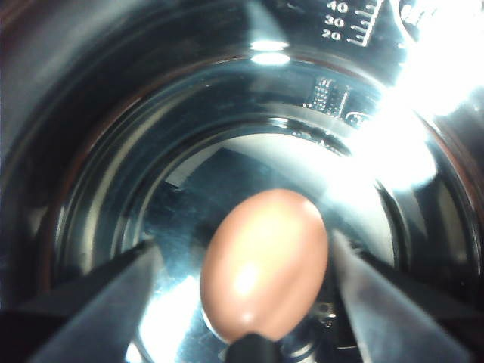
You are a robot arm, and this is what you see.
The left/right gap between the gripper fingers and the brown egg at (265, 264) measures 0.6 cm to the right.
